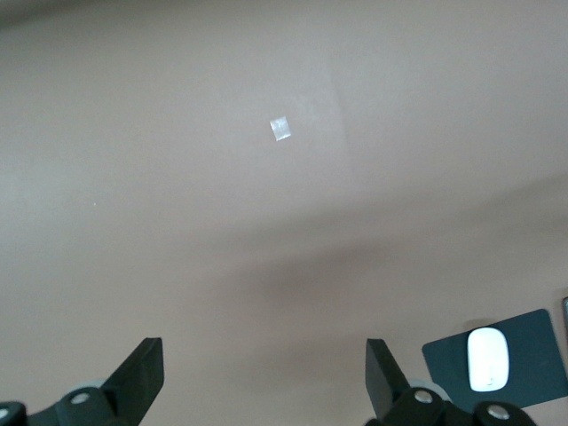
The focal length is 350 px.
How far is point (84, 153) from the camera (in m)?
0.55
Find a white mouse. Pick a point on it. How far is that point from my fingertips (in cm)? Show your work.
Where the fingertips would meet: pixel (265, 346), depth ≈ 16.4 cm
White mouse: pixel (488, 351), depth ≈ 54.1 cm
Ahead = object depth - fingertip depth = 54.1 - 16.4 = 37.7 cm
Right of the fingertips ≈ 33.1 cm
Down from the fingertips ≈ 15.1 cm
Straight-line distance = √(ahead² + right² + down²) = √(37.7² + 33.1² + 15.1²) = 52.4 cm
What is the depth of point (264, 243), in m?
0.55
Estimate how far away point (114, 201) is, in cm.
55.7
